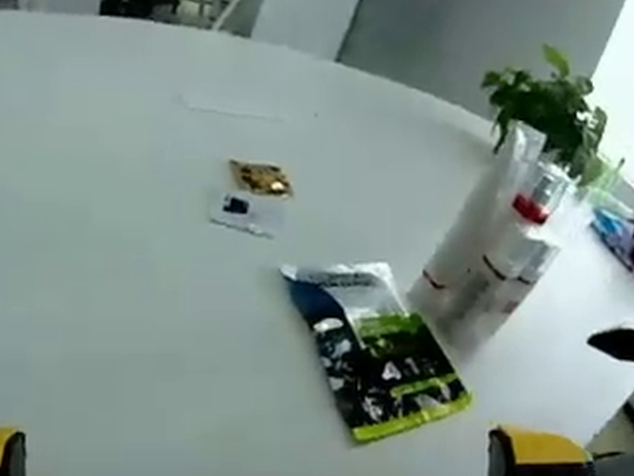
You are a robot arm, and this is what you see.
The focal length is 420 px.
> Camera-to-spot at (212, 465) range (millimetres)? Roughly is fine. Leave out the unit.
193
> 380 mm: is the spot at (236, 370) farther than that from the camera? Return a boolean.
false
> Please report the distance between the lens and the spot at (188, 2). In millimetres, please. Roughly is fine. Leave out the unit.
3226
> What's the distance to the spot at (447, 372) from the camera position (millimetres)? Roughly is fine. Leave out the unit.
316
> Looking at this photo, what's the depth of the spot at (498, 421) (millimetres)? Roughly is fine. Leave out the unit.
296
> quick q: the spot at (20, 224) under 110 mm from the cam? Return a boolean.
false
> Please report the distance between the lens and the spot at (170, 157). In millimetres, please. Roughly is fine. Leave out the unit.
418
